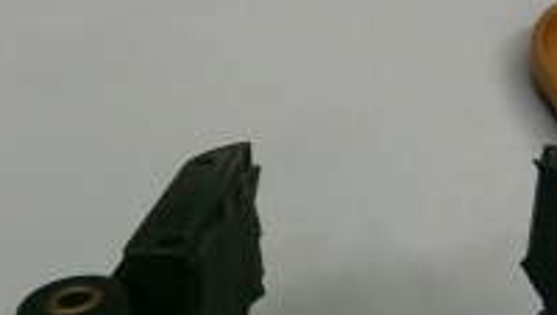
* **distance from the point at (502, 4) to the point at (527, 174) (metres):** 0.087
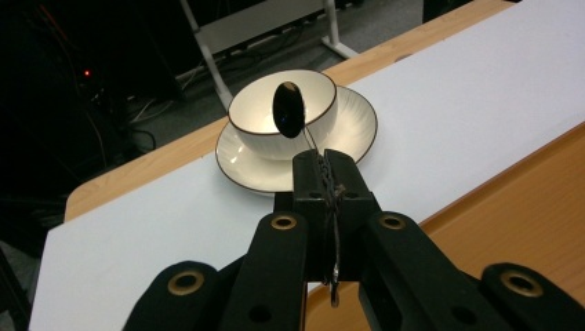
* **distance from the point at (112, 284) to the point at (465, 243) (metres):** 0.315
